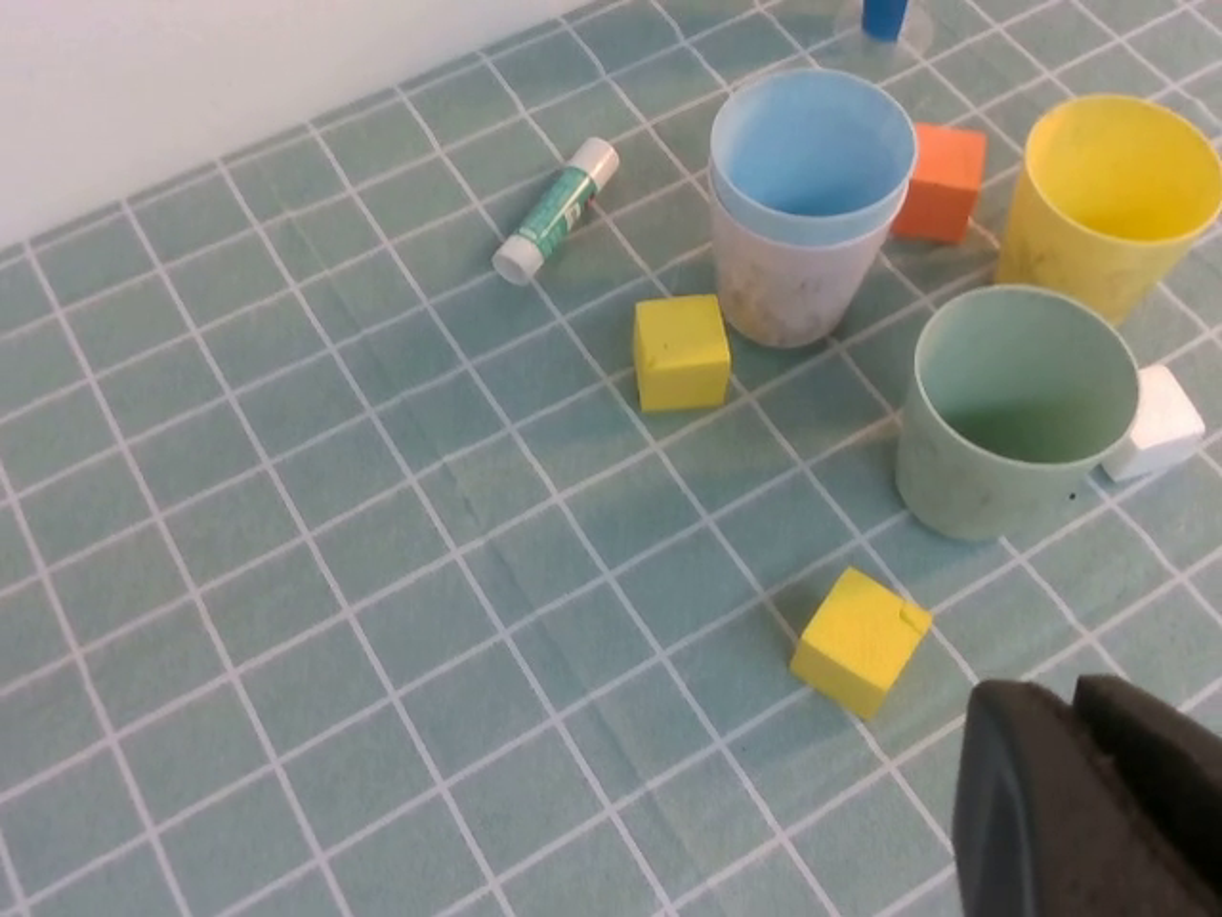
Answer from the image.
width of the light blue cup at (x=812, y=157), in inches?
3.0in
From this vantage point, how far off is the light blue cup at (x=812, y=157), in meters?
0.485m
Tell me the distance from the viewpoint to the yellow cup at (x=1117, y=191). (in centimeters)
49.3cm
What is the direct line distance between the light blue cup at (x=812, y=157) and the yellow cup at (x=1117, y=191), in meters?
0.130m
